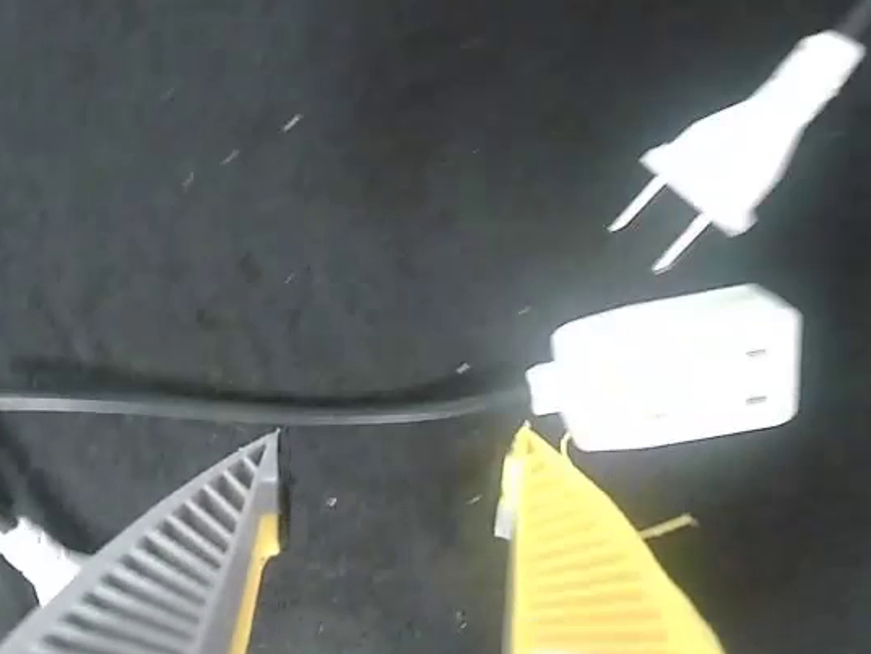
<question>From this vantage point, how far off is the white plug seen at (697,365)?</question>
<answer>About 6.5 in</answer>
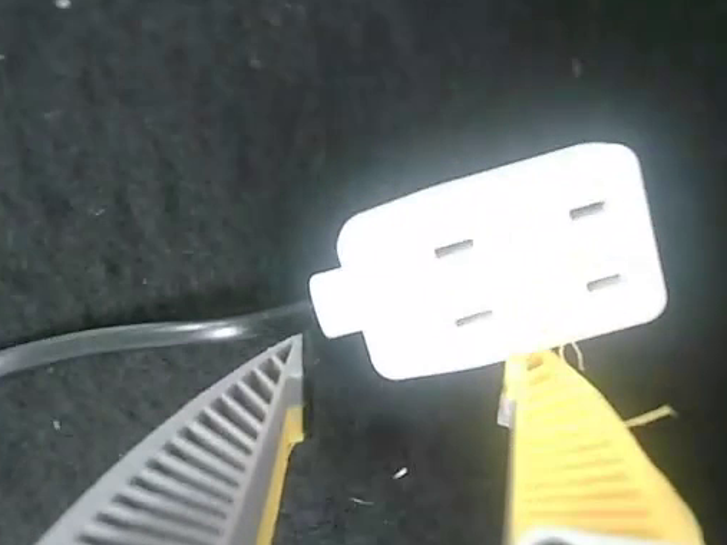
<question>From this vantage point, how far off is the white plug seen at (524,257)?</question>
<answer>About 4.1 in</answer>
